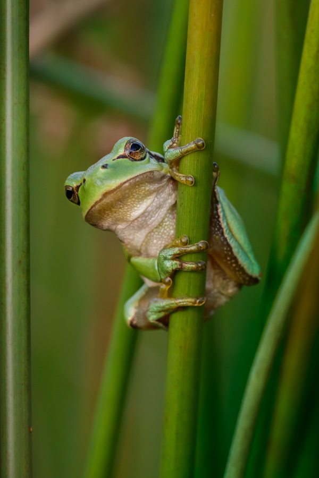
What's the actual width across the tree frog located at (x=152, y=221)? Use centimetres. 2.4
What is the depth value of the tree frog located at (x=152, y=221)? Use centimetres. 12.7
